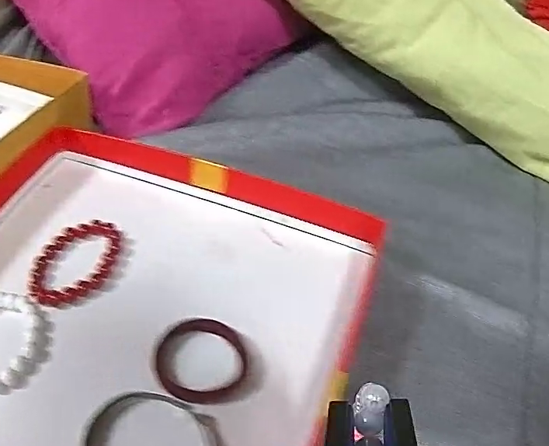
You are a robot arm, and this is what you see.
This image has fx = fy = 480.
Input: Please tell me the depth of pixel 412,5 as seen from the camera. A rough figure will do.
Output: ~411mm
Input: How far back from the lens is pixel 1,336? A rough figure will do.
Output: ~240mm
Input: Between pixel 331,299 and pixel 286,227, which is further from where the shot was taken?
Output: Pixel 286,227
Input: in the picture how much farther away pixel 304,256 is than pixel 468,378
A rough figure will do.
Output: ~51mm
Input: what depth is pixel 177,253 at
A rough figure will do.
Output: ~292mm
